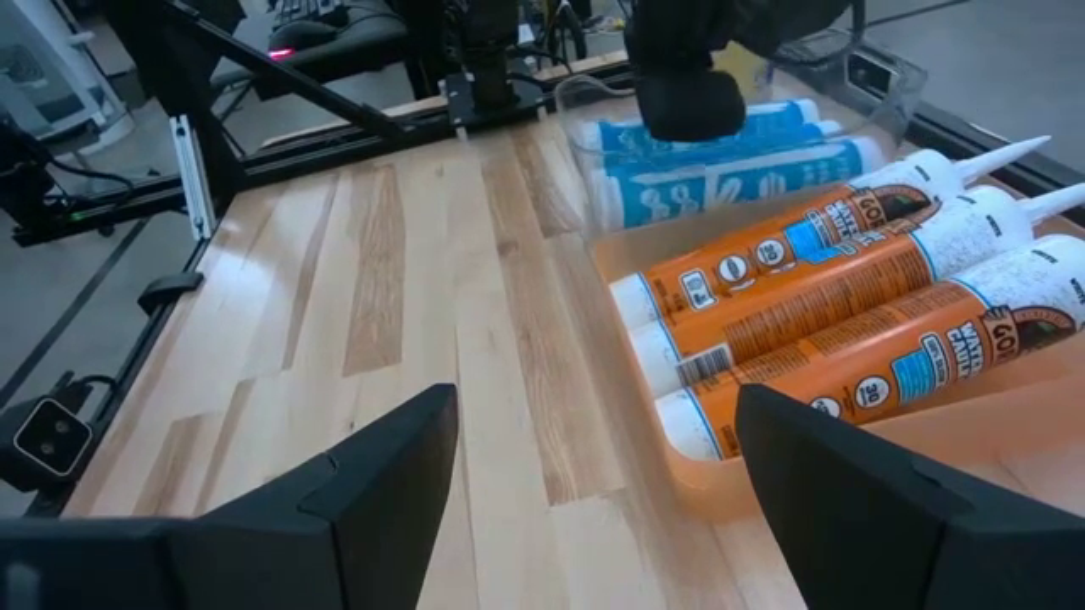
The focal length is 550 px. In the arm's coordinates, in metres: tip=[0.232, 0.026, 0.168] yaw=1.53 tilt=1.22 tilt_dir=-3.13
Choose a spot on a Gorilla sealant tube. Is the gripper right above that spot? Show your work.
Gorilla sealant tube: pixel (928, 339)
Where the gripper would land: below the image
Offset right in the image ≈ 0.154 m
Offset up in the image ≈ 0.109 m
Image right, in the arm's axes = (cos(yaw), sin(yaw)) = (cos(1.53), sin(1.53)) = (0.041, 0.999)
Image up, in the arm's axes = (-sin(yaw), cos(yaw)) = (-0.999, 0.041)
Move = offset right · image right + offset up · image up = 0.154 · (0.041, 0.999) + 0.109 · (-0.999, 0.041) = (-0.103, 0.158) m
New position = tip + move = (0.232, 0.026) + (-0.103, 0.158) = (0.129, 0.184) m
Distance to move = √((-0.103)² + 0.158²) = 0.189 m
Lined up (within 0.02 m)? 0.189 ≥ 0.02, so no
